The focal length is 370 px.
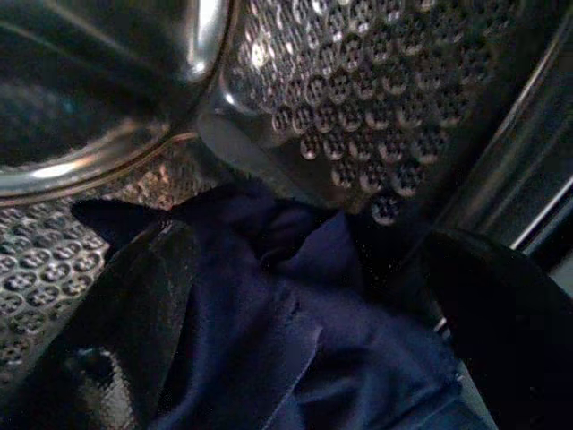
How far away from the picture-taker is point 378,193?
0.291 metres

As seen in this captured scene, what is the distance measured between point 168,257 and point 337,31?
0.932 ft

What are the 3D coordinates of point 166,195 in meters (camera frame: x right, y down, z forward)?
(-0.151, -0.025, 0.449)

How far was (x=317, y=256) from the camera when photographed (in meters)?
0.203

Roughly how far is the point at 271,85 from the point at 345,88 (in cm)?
10.7

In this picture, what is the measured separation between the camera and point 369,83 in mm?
293

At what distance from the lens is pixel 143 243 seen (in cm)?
8.0

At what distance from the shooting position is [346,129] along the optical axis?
1.037 ft

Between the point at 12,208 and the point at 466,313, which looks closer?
the point at 466,313

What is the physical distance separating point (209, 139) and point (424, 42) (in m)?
0.244

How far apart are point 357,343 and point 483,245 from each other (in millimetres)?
100

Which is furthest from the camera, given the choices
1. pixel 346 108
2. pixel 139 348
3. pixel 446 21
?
pixel 346 108

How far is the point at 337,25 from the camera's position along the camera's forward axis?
0.300 m

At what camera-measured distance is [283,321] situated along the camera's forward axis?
0.143m

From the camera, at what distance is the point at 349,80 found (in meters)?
0.307

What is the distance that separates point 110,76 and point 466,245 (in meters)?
0.406

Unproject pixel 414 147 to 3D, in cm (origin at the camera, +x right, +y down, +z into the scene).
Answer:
(9.1, -4.9, 26.1)

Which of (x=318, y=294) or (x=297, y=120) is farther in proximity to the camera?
(x=297, y=120)

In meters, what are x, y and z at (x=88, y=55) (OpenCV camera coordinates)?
(-0.196, -0.157, 0.352)

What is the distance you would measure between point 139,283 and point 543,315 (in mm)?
73

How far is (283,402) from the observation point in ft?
0.398

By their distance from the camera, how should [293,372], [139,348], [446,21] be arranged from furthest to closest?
[446,21] > [293,372] > [139,348]

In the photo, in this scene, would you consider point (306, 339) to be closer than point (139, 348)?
No
